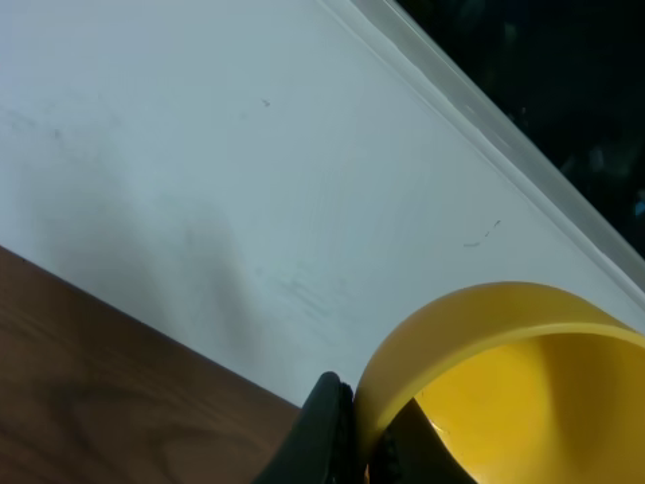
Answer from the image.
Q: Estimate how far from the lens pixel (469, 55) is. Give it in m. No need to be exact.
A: approximately 0.36 m
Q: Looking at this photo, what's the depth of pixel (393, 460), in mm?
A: approximately 59 mm
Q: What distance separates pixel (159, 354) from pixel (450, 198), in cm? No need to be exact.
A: approximately 32 cm
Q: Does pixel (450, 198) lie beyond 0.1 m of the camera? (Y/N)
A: Y
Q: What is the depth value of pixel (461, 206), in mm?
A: approximately 348 mm
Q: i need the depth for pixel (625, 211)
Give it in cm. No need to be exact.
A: approximately 41 cm
